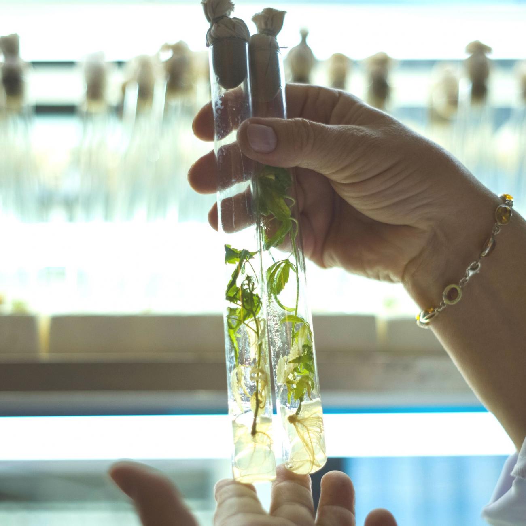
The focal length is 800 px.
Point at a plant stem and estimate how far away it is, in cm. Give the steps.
Position in the image: (257, 375)
Endpoints: (254, 312), (254, 434)
Size in pixels = 434 - 312 = 122 px
True size ≈ 4.9 cm
Depth = focal length * true size / size in pixels = 800 * 4.9 / 122 = 32.1 cm
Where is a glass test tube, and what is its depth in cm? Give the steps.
Position in the image: (241, 268)
Endpoints: (228, 38), (257, 480)
Size in pixels = sqrt((257 - 228)^2 + (480 - 38)^2) = 443 px
True size ≈ 18.1 cm
Depth = focal length * true size / size in pixels = 800 * 18.1 / 443 = 32.7 cm
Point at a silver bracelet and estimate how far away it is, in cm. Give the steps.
Position in the image: (472, 268)
Endpoints: (425, 328), (512, 198)
Size in pixels = sqrt((512 - 425)^2 + (328 - 198)^2) = 156 px
True size ≈ 7.8 cm
Depth = focal length * true size / size in pixels = 800 * 7.8 / 156 = 40.0 cm
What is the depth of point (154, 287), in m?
0.488
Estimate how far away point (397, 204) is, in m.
0.397
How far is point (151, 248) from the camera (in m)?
0.495
